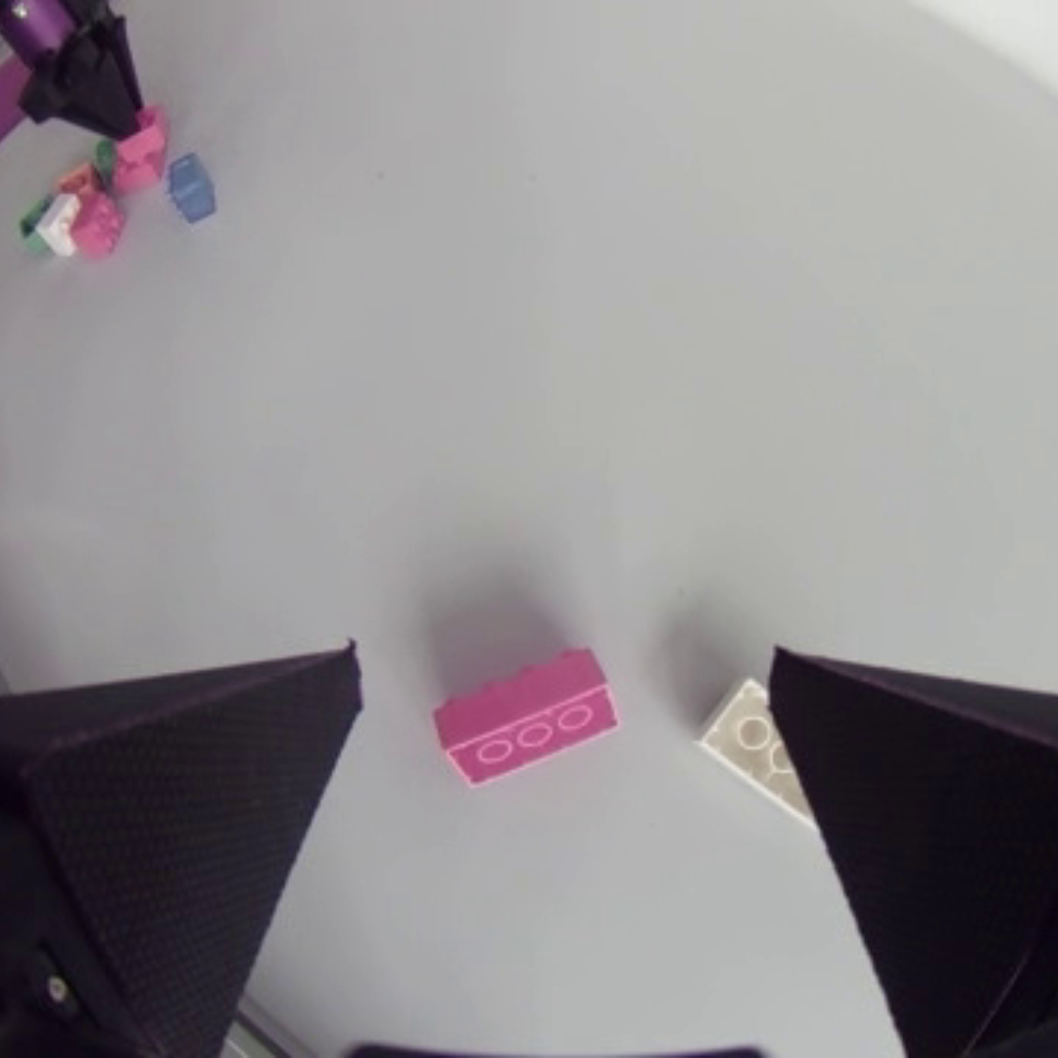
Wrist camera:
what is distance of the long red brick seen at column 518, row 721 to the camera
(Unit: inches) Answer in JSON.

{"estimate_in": 8.8}

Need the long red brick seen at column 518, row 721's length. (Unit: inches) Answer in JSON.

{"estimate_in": 2.4}

